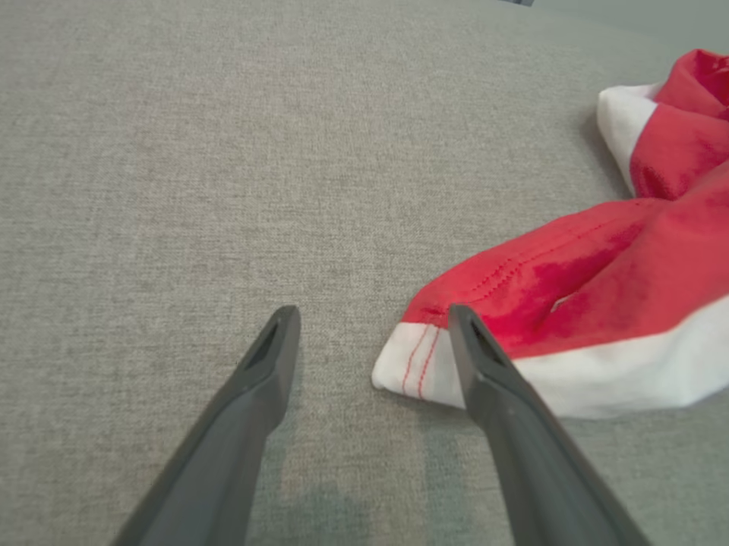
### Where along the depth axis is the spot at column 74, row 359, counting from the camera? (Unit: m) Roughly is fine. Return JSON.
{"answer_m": 0.11}

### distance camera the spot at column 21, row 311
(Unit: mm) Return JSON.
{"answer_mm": 118}

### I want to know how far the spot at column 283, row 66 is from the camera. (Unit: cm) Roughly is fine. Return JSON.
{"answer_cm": 20}

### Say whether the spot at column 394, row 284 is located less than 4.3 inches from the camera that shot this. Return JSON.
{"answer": false}

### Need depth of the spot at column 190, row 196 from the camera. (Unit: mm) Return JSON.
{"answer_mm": 148}

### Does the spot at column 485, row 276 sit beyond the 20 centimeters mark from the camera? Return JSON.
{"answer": false}

